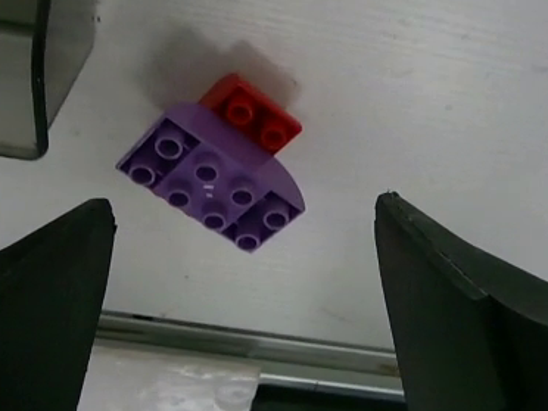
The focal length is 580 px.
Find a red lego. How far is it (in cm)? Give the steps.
Location: (233, 97)
Edges: (214, 85), (289, 139)
Size in the image = √((289 - 214)² + (139 - 85)²) = 92 px
Real size ≈ 3.5 cm
Distance = focal length × real size / size in the image = 580 × 3.5 / 92 = 22.1 cm
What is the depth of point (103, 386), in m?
0.346
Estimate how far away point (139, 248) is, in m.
0.281
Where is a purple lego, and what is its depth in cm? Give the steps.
Location: (193, 158)
Edges: (150, 129), (283, 227)
Size in the image = √((283 - 150)² + (227 - 129)²) = 165 px
Real size ≈ 5.9 cm
Distance = focal length × real size / size in the image = 580 × 5.9 / 165 = 20.7 cm
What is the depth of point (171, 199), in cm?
20.7
